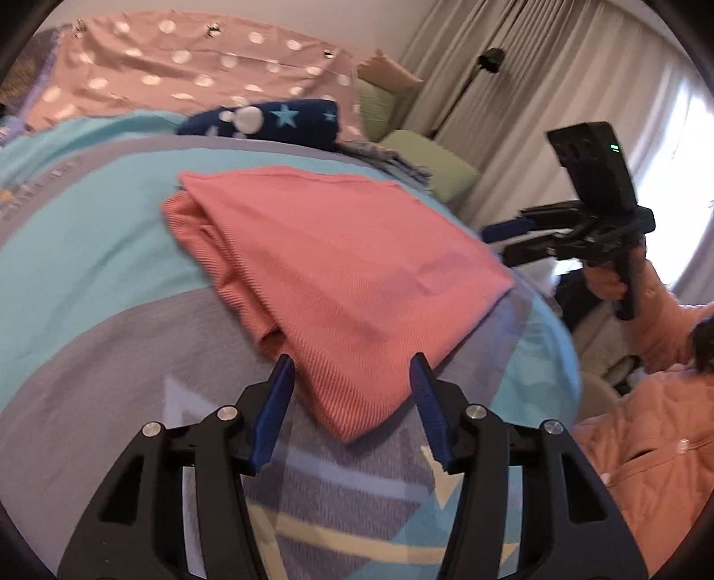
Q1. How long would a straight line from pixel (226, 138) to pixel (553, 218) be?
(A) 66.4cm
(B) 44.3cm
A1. B

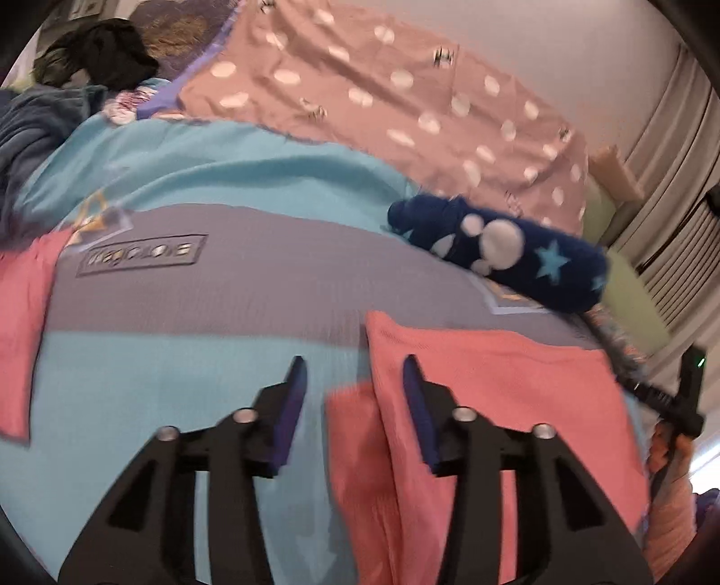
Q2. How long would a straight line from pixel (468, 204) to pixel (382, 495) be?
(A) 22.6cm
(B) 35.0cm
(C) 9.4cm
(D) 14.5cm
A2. B

